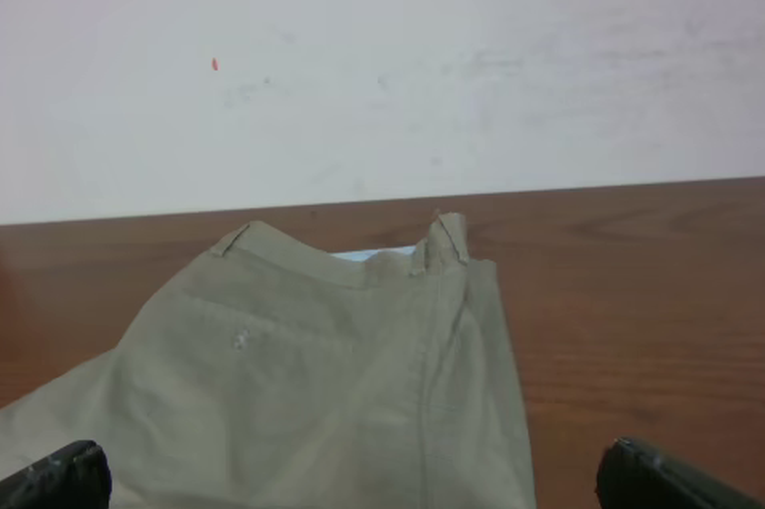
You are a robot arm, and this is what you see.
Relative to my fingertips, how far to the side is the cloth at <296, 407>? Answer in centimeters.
Just about 3.3 centimeters left.

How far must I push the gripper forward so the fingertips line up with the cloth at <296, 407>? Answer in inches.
6.3 inches.

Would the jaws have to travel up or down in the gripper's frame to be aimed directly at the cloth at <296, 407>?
The gripper should go down.

